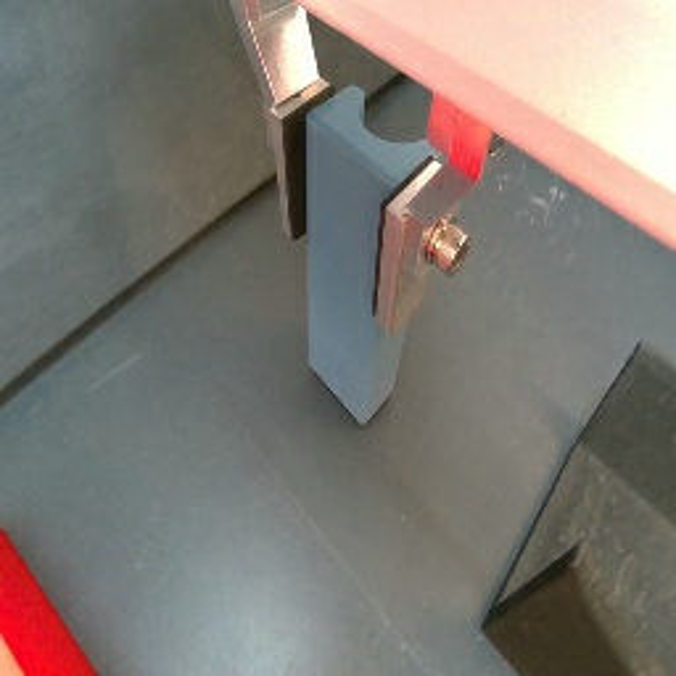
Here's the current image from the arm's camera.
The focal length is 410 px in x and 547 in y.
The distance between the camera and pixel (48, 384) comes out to 20.7 centimeters.
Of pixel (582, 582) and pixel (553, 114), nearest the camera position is pixel (553, 114).
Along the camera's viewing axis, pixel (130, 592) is 16.4 centimeters out.
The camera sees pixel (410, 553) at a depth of 16.9 centimeters.
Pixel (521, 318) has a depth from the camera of 22.1 centimeters.
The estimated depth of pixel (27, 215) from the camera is 19.9 centimeters.
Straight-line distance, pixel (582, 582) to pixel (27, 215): 24.8 centimeters.
